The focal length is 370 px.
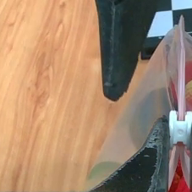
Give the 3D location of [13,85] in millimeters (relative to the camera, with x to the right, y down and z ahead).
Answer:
(-113, -16, 562)

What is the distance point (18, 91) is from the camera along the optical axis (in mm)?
555

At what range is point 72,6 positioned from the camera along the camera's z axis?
0.572 metres

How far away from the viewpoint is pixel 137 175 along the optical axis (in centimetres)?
8.8

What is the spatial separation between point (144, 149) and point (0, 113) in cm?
46.8

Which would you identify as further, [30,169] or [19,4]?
[19,4]

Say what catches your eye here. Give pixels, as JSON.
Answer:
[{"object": "pink zipper", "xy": [182, 71]}]

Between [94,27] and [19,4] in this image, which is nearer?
[94,27]

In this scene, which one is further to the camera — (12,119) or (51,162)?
(12,119)

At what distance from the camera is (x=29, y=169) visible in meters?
0.513

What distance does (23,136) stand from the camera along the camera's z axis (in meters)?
0.531

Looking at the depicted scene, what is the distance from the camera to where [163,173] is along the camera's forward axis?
3.50 inches

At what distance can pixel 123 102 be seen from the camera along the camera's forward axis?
49.7 cm

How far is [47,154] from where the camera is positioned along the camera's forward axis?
0.511m

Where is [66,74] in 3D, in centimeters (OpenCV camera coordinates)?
(-3.9, -3.0, 54.0)

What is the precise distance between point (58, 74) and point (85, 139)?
0.345ft

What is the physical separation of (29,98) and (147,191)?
1.572 feet

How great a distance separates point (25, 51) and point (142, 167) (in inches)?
19.68
